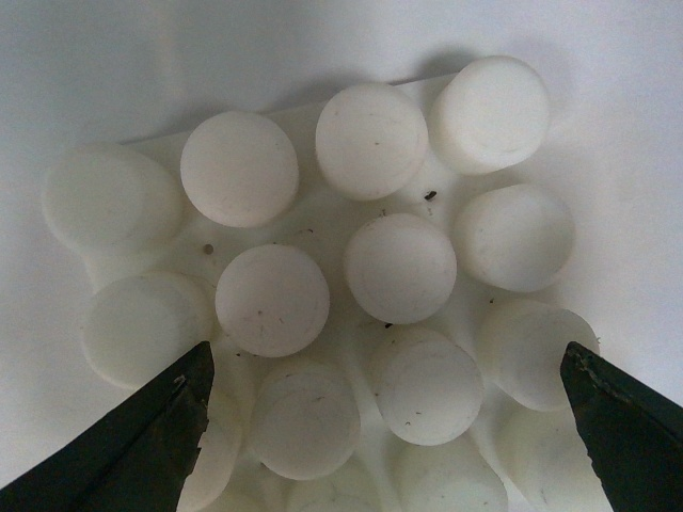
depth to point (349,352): 12 cm
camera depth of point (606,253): 12 cm
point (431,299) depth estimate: 10 cm
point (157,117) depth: 11 cm
